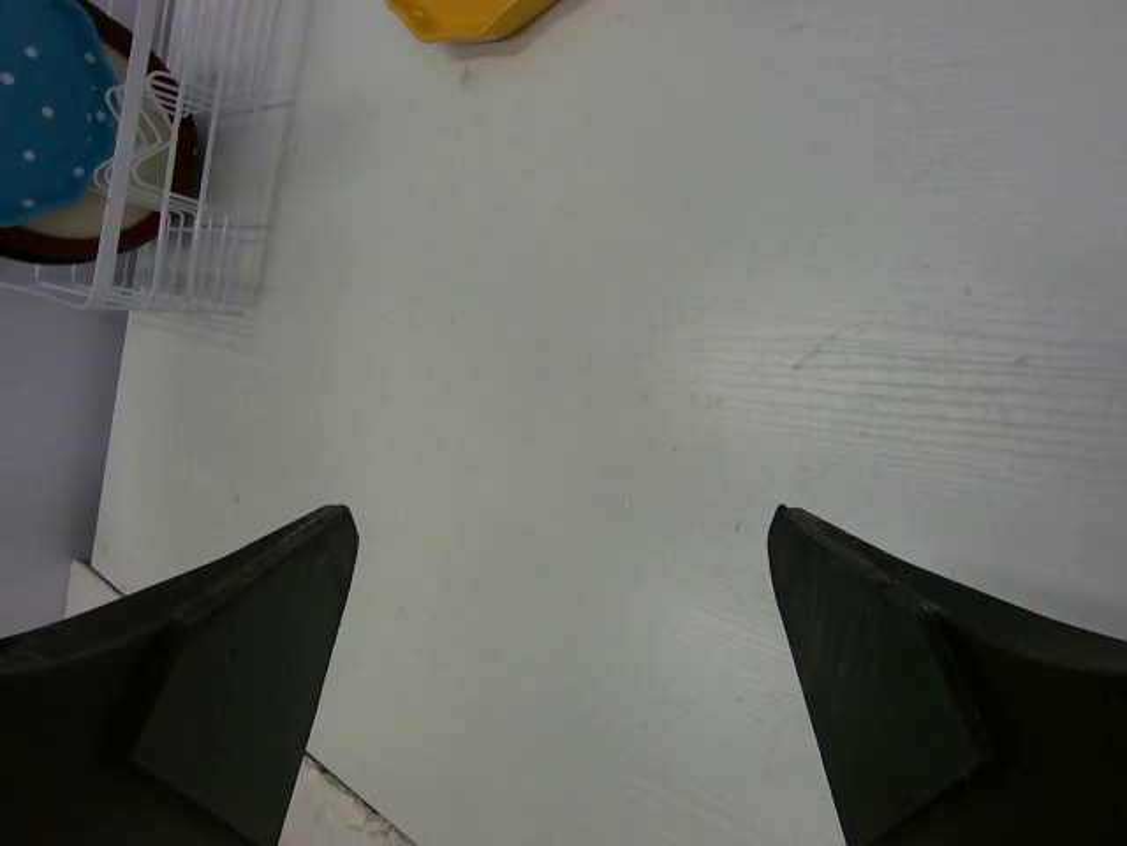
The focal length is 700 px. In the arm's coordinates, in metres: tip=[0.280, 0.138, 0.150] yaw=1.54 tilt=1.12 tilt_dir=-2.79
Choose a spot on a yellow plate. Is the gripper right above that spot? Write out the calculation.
Yellow plate: at (467, 27)
Going straight down, the gripper lands at: (805, 512)
Offset right in the image: about -0.173 m
Offset up in the image: about 0.276 m
Image right, in the arm's axes = (cos(yaw), sin(yaw)) = (cos(1.54), sin(1.54)) = (0.031, 1.000)
Image up, in the arm's axes = (-sin(yaw), cos(yaw)) = (-1.000, 0.031)
Move = offset right * image right + offset up * image up = -0.173 * (0.031, 1.000) + 0.276 * (-1.000, 0.031) = (-0.281, -0.164) m
New position = tip + move = (0.280, 0.138) + (-0.281, -0.164) = (-0.001, -0.026) m
Distance to move = sqrt((-0.281)^2 + (-0.164)^2) = 0.325 m
Lined up (within 0.02 m)? 0.325 >= 0.02, so no
